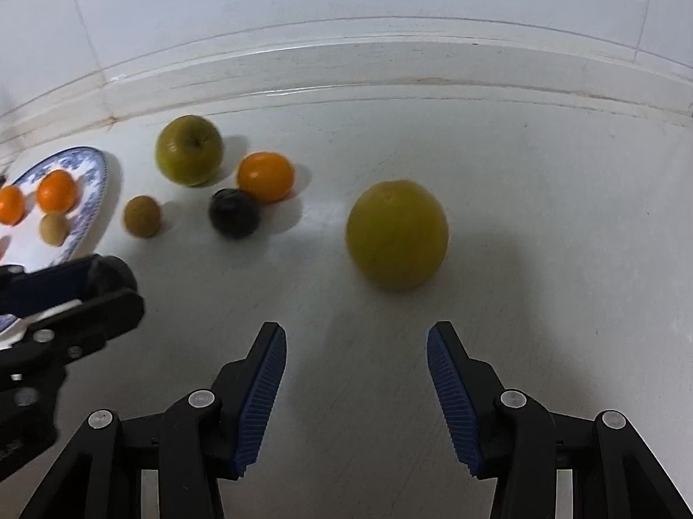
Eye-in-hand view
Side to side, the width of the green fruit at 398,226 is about 4.7 cm.
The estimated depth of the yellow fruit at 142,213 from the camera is 19.4 cm.
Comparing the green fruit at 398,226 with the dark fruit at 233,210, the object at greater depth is the dark fruit.
